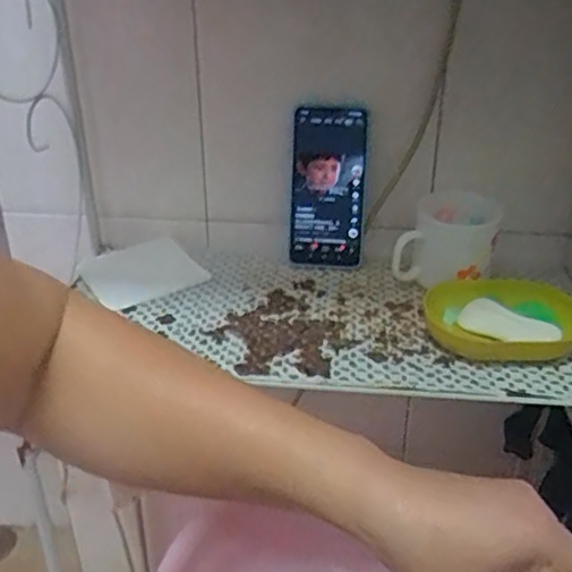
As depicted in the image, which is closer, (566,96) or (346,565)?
(566,96)

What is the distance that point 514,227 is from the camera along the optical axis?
0.755 meters

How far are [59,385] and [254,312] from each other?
0.996 ft

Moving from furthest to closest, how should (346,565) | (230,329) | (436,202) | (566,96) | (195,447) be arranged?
(346,565)
(436,202)
(230,329)
(566,96)
(195,447)

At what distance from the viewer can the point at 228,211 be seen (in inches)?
28.87

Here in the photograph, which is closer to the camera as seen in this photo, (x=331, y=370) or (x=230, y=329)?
(x=331, y=370)

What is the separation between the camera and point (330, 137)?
674mm

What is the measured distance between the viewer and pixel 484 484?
0.332 meters

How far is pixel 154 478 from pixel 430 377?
0.280 meters

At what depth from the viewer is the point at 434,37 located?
62.0 cm

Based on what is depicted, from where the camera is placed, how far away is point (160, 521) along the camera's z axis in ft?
3.227

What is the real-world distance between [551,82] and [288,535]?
2.112ft

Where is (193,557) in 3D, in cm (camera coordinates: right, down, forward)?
(-11.9, 34.9, 85.9)

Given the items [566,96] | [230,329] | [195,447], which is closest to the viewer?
[195,447]

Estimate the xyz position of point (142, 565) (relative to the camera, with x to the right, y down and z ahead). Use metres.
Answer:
(-0.217, 0.422, 1.009)

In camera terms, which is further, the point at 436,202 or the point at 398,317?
the point at 436,202

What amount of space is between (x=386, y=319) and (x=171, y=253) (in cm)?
26.3

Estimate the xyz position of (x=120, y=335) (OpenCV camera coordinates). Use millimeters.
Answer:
(-91, 27, 363)

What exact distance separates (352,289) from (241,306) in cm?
11.4

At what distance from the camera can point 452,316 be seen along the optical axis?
0.618 m

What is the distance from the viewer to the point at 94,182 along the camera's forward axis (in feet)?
2.384

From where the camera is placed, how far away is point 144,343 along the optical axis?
1.191 feet

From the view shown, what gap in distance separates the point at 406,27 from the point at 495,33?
95 mm
